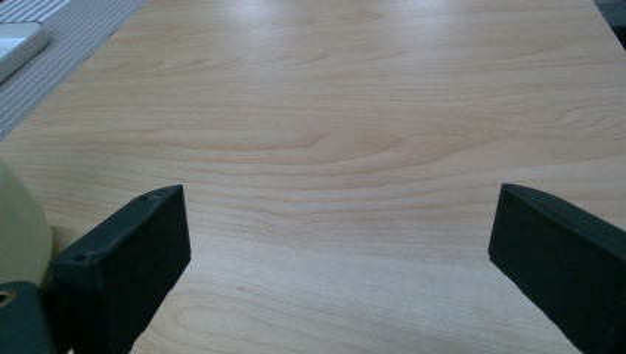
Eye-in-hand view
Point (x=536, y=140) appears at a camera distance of 190 millimetres.
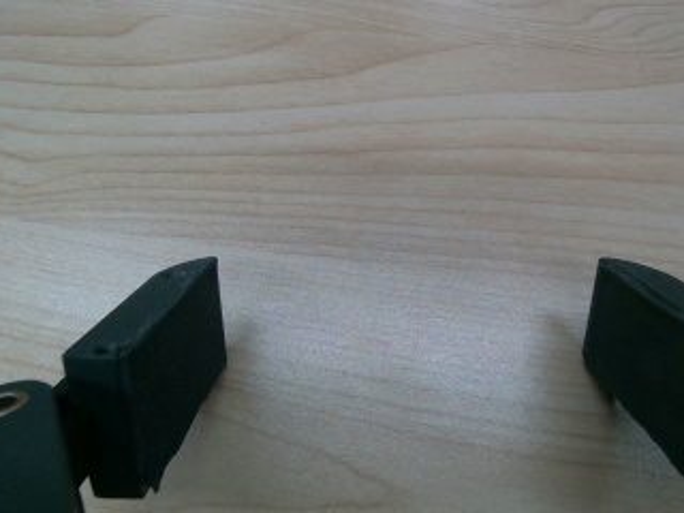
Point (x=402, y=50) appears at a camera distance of 150 millimetres.
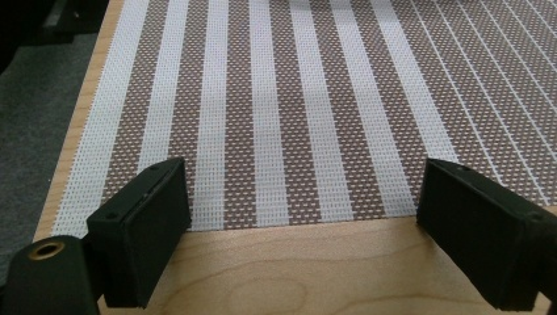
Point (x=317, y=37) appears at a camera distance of 143 millimetres.
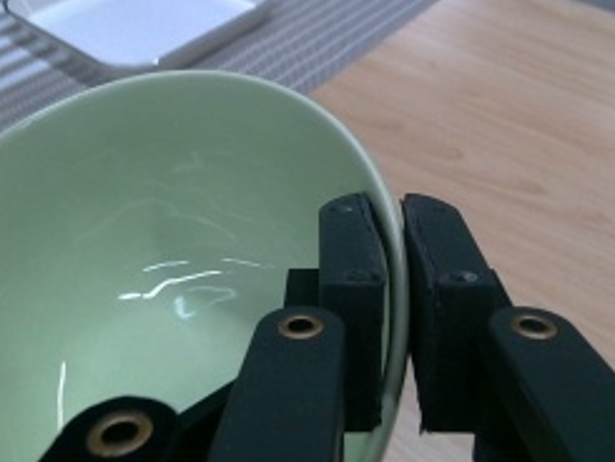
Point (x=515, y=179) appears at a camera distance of 300 millimetres.
